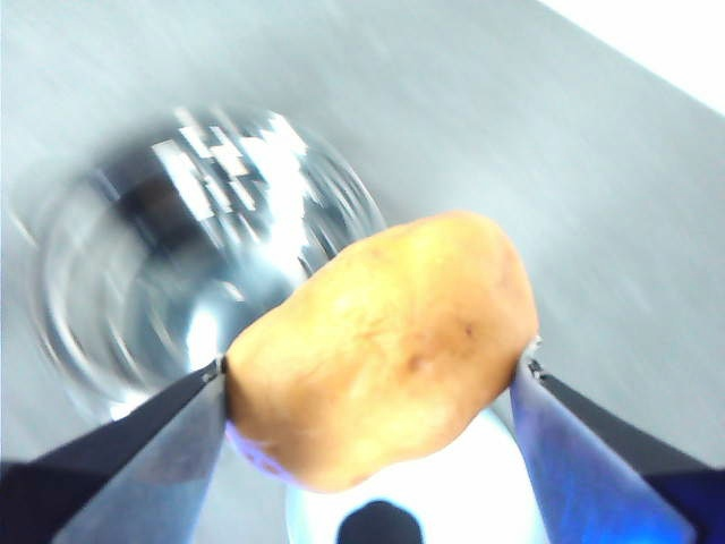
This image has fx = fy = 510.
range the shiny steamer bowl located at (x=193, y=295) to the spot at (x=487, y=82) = 16 inches
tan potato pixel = (x=385, y=351)
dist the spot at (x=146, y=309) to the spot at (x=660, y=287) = 19 inches
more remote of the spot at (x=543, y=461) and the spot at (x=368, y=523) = The spot at (x=368, y=523)
